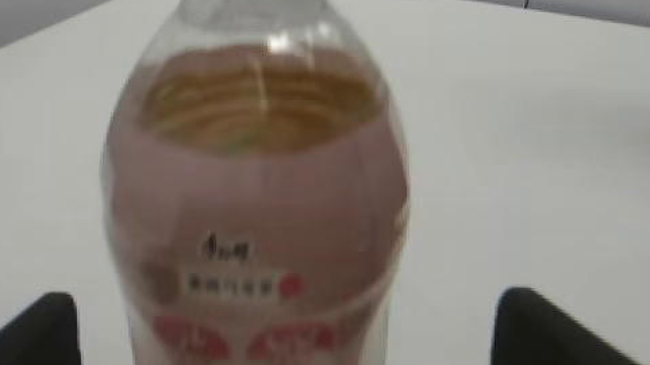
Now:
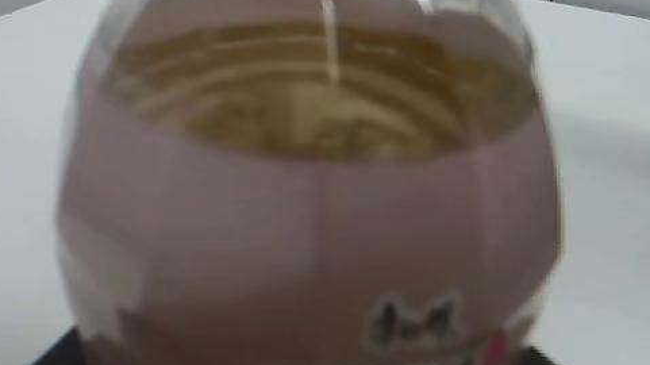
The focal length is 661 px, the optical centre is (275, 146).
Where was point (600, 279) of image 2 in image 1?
[522, 246]
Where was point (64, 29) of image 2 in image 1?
[65, 46]
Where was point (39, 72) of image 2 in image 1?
[45, 85]
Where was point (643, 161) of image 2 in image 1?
[578, 146]
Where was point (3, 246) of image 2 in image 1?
[18, 232]
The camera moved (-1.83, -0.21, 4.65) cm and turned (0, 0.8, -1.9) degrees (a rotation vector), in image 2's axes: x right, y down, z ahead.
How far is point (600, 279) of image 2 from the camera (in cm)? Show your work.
Same point in image 1: (522, 246)
Lens distortion: small
With the camera's turn undone = (522, 246) rotated by (0, -0.8, 1.9) degrees = (508, 253)
Parallax in x = 508 - 600 = -92 px
Pixels from centre = 508 - 275 = 233 px
Depth = (focal length * move right - pixels from centre * move ahead) / parallax = (661 * (-1.83) - 233 * 4.65) / (-92) = (-1209.63 - 1083.45) / (-92) = -2293.08 / (-92) = 24.9 cm
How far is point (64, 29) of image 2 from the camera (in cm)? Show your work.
Same point in image 1: (65, 46)
Lens distortion: small
With the camera's turn undone = (65, 46) rotated by (0, -0.8, 1.9) degrees = (58, 38)
Parallax in y = 38 - 29 = 9 px, too small to triangulate
Estimated depth: about 38.5 cm
